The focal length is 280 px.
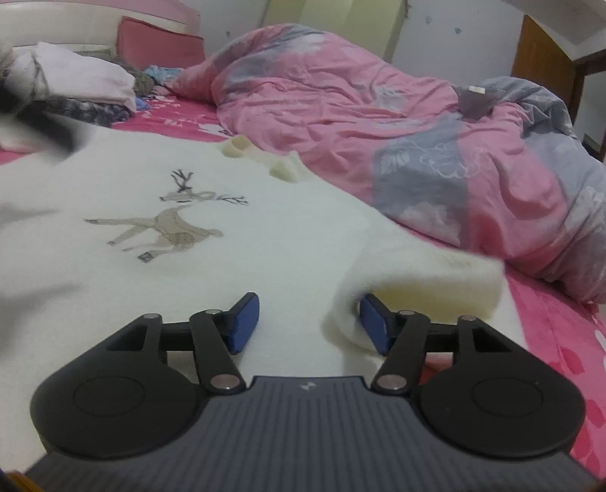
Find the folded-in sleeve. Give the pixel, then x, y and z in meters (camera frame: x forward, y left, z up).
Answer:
[417,284], at (0.139, -0.057, -0.026)

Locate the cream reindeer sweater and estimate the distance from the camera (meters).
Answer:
(189, 242), 0.205 meters

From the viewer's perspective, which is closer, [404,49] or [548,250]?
[548,250]

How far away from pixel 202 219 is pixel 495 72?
2554mm

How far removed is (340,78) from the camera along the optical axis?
0.69 meters

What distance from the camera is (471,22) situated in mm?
1593

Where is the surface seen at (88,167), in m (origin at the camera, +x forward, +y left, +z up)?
(0.260, 0.266, 0.082)

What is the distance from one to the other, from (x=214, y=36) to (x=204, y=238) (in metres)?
1.98

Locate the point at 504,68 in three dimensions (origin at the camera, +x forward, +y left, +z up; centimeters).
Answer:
(162.5, -163.5, 138.5)

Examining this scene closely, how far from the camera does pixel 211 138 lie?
0.52m

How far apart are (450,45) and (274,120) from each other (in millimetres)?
2207

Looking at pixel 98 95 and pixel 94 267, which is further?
pixel 98 95

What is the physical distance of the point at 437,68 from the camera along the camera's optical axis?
6.153 feet

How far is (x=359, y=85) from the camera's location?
26.79 inches

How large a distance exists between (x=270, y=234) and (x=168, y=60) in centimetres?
141.5

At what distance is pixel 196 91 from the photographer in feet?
3.10

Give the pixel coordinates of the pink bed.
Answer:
[561, 341]

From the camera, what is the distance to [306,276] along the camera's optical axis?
0.20 m

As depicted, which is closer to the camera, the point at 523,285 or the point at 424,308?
the point at 424,308

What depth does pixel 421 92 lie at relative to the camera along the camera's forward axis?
2.082ft
